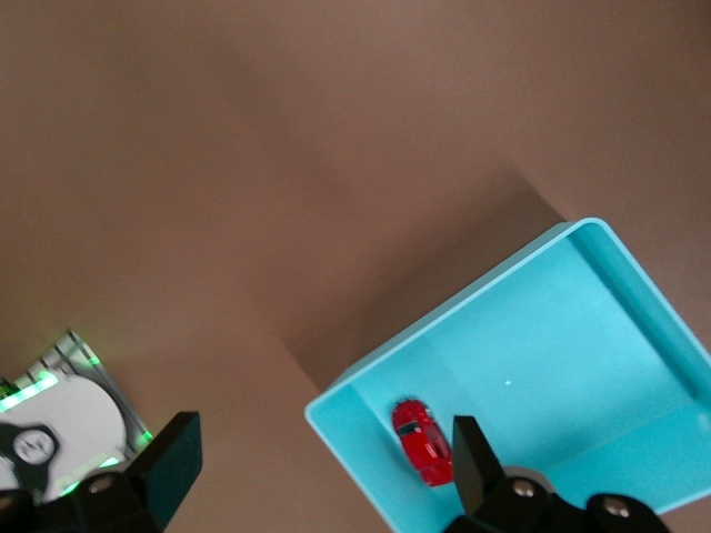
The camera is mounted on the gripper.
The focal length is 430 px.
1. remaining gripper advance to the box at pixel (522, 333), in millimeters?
Ignoring sideways offset, the box at pixel (522, 333) is ahead of the fingertips along the gripper's pointing direction by 286 mm.
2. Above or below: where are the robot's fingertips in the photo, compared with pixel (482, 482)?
The robot's fingertips appear above pixel (482, 482) in the photo.
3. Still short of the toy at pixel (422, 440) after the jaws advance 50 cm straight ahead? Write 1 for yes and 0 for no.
0
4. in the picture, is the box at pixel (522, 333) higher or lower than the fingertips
The box at pixel (522, 333) is higher in the picture.
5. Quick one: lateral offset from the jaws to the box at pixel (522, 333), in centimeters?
To be in line with the box at pixel (522, 333), the fingertips should slide 18.8 cm right.
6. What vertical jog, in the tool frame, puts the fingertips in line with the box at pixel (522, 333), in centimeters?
In the end effector's frame, the vertical correction needed to align with the box at pixel (522, 333) is 4.3 cm down.
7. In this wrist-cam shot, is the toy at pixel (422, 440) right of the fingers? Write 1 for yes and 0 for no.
1
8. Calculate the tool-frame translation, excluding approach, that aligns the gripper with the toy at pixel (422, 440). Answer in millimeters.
The sideways and vertical offset from the gripper's axis to the toy at pixel (422, 440) is 83 mm right and 160 mm down.
